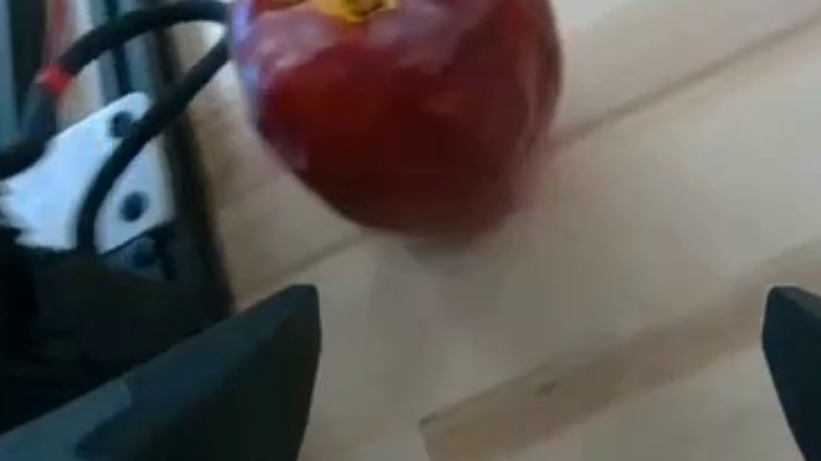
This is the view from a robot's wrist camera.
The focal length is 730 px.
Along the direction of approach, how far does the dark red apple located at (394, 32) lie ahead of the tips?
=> About 0.044 meters, forward only.
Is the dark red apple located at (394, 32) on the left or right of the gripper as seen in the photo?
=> Looks like left.
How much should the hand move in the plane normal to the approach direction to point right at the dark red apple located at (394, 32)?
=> Go 0.026 meters left and 0.036 meters up.
